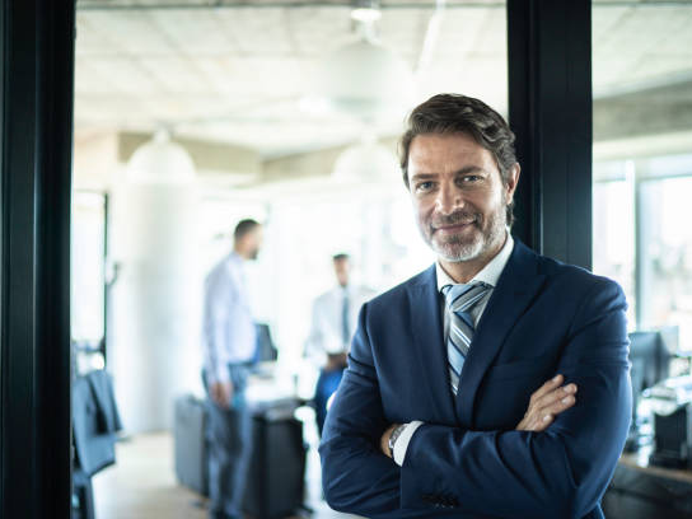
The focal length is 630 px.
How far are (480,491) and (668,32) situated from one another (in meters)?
1.82

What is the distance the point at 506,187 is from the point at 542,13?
1.44 feet

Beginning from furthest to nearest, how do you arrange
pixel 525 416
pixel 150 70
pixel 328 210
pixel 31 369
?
pixel 328 210
pixel 150 70
pixel 31 369
pixel 525 416

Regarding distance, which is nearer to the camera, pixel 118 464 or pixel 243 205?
pixel 118 464

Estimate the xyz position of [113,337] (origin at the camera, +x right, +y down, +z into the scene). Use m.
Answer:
(-2.67, 0.90, 7.34)

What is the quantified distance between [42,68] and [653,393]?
253cm

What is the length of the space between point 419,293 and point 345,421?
35 centimetres

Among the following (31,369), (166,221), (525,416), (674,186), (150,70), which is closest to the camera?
(525,416)

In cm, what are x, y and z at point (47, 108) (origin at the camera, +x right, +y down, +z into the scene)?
(-79, -40, 168)

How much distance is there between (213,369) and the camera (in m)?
4.12

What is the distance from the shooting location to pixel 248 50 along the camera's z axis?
4466 millimetres

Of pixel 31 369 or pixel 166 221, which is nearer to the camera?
pixel 31 369

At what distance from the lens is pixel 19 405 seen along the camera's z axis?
1.64m

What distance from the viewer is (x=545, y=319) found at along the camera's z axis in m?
1.32

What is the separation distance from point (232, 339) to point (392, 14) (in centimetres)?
228

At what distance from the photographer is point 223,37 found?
4202 millimetres

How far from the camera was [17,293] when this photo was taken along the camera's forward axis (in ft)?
5.39

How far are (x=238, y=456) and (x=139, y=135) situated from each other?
4285 mm

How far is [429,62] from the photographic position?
4.70 metres

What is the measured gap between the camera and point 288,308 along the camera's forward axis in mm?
10645

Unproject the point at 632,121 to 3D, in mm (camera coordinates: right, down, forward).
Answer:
(783, -377, 1723)

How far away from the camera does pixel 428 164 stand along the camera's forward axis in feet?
4.73

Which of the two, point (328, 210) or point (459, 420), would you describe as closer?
point (459, 420)
